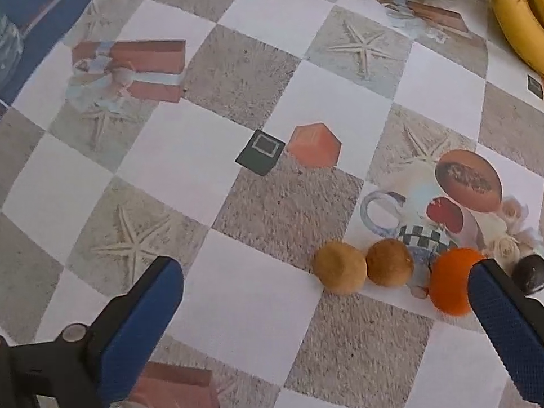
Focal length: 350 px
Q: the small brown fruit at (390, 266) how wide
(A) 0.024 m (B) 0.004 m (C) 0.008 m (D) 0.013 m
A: (A)
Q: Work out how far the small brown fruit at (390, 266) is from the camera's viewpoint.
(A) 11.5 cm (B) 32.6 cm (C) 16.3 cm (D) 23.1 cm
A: (C)
